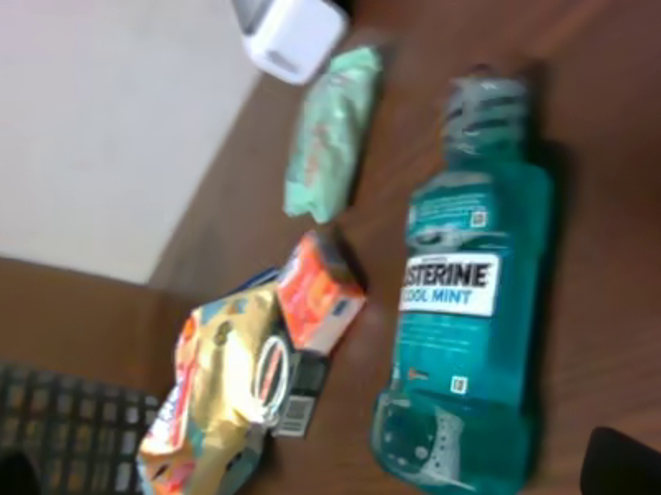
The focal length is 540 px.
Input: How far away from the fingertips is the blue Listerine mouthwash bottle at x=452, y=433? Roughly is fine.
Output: 12 centimetres.
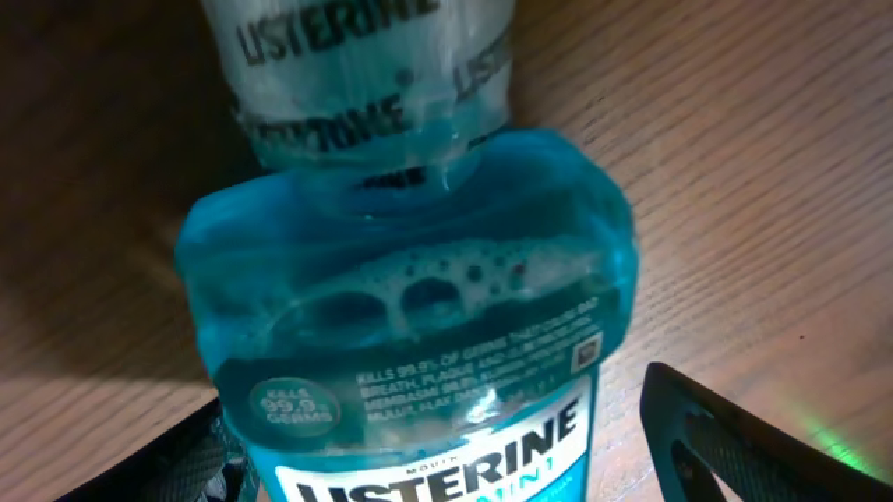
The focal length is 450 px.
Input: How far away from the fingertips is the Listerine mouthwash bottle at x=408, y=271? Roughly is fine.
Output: 5 centimetres.
